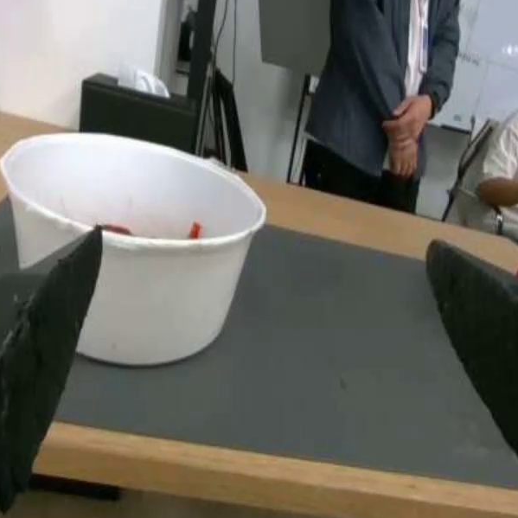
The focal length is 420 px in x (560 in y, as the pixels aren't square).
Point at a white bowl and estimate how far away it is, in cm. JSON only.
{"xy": [166, 288], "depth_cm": 30.6}
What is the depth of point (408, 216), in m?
0.932
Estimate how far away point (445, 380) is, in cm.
42.5
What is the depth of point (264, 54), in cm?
211.4
